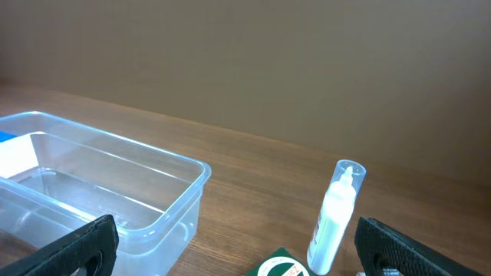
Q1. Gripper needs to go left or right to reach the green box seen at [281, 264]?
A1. Right.

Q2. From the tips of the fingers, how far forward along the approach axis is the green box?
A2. 0.117 m.

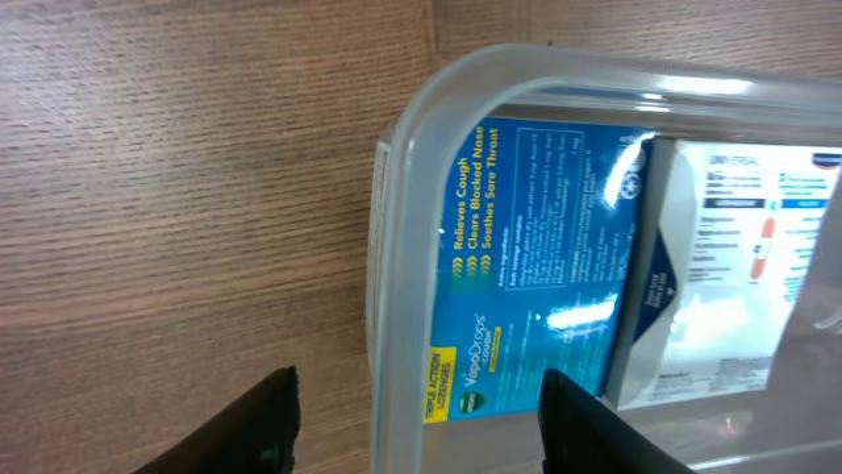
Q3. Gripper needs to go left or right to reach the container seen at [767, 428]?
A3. Right.

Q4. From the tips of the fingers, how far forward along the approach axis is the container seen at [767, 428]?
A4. 0.115 m.

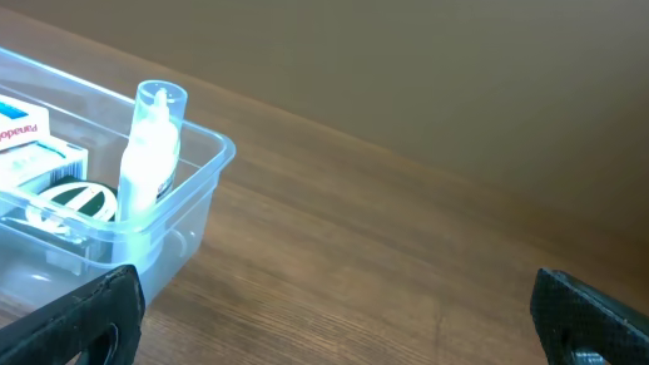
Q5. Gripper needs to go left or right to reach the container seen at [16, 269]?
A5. Left.

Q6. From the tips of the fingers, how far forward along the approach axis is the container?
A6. 0.139 m.

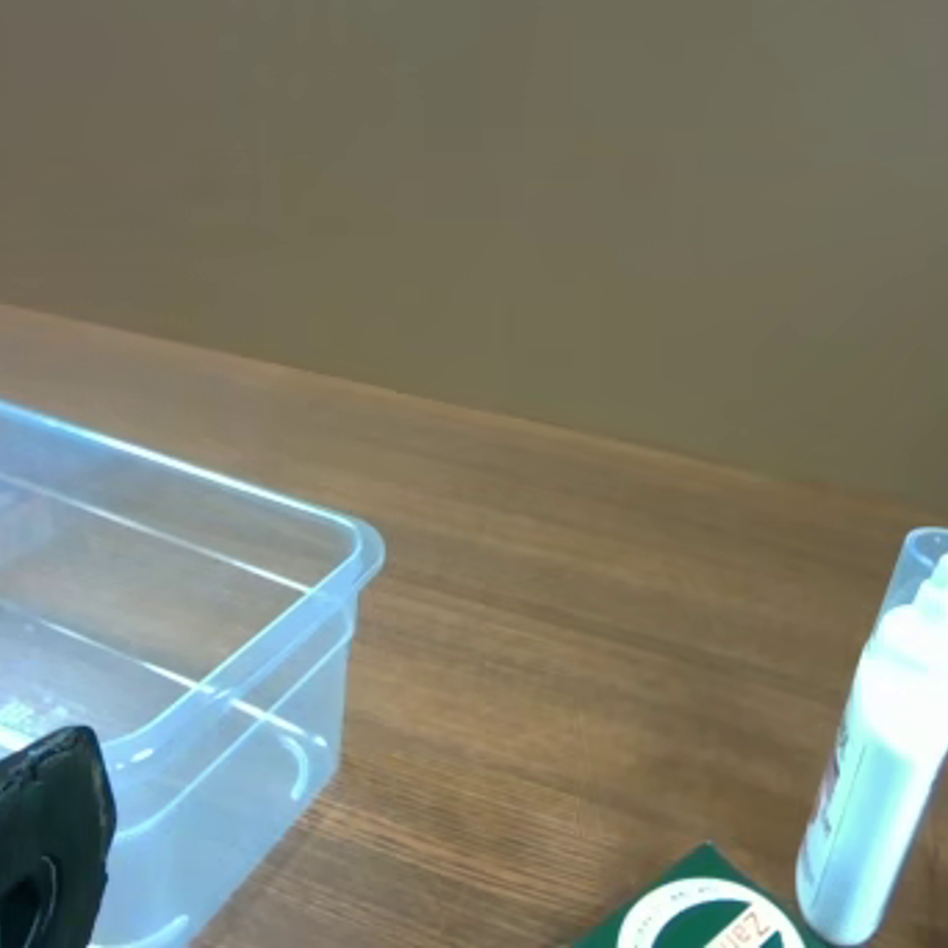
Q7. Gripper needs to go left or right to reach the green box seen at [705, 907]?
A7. Right.

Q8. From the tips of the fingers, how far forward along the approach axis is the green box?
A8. 0.117 m.

